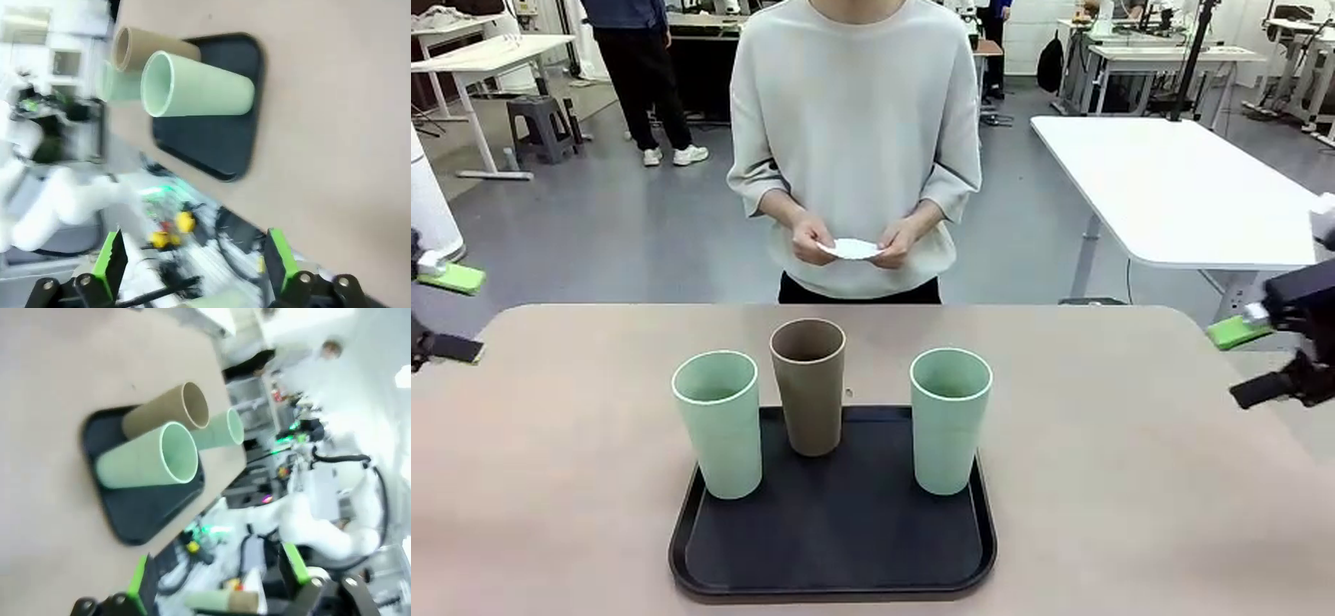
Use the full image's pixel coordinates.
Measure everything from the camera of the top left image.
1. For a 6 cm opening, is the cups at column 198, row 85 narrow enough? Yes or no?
no
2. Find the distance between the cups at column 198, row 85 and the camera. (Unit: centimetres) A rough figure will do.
32
